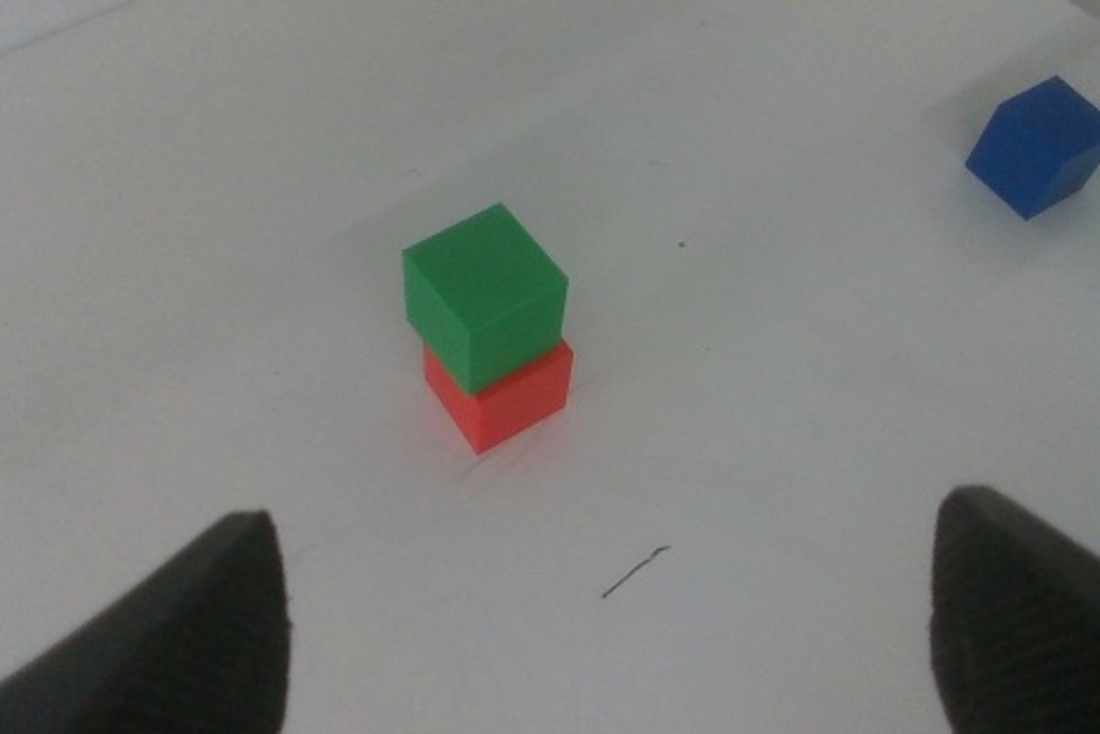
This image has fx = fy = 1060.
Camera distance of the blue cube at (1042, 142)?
59.7 cm

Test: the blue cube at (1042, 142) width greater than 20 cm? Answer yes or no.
no

